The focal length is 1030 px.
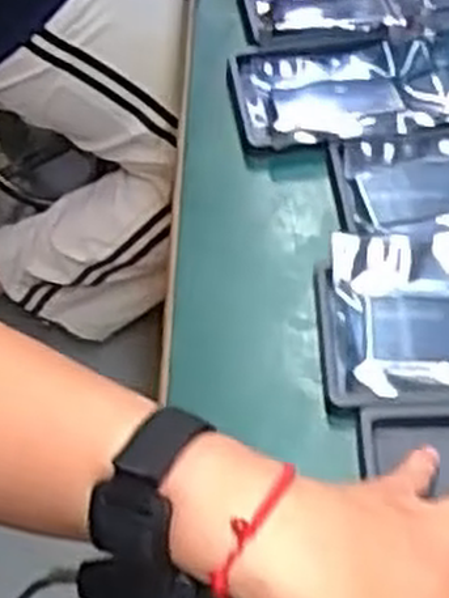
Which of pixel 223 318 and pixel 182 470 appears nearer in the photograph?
pixel 182 470

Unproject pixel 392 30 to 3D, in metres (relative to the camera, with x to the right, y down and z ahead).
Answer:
(0.114, -0.182, 0.683)

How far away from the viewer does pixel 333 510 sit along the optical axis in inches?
16.61

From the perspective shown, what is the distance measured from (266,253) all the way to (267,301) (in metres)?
0.033

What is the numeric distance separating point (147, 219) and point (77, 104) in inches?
6.53

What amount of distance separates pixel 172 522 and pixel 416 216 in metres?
0.264

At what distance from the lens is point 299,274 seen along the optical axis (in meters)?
0.585

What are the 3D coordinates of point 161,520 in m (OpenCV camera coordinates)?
(-0.024, 0.083, 0.413)

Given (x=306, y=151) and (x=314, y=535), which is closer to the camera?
(x=314, y=535)

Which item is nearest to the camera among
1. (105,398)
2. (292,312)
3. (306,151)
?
(105,398)

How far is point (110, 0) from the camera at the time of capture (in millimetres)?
1089

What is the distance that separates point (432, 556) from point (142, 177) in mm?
825

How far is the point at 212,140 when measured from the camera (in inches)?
25.52

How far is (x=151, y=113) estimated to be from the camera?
1.092 m

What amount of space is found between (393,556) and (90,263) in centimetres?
84.1

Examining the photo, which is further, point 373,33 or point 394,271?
point 373,33

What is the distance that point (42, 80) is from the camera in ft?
3.573

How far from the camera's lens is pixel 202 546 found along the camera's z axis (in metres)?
0.406

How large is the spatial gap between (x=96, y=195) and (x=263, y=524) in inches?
34.41

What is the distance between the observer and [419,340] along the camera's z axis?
0.553m

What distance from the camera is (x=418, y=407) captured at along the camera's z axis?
1.716ft

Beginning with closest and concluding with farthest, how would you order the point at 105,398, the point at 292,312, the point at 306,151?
the point at 105,398 → the point at 292,312 → the point at 306,151

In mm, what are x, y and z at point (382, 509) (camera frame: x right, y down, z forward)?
(65, 85, 439)
